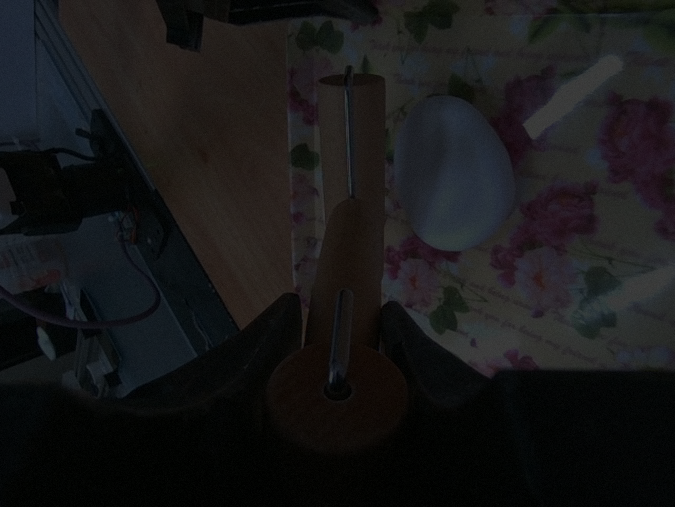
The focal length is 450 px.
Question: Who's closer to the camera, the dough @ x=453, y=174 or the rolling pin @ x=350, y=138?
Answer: rolling pin

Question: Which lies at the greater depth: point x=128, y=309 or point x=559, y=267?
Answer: point x=128, y=309

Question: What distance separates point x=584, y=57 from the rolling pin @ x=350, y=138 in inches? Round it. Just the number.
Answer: 4

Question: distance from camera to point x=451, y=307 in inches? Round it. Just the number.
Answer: 10

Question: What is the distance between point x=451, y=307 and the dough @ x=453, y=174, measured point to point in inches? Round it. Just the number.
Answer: 3

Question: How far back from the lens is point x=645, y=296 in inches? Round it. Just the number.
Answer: 7

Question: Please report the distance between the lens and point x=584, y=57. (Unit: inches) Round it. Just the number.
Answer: 7

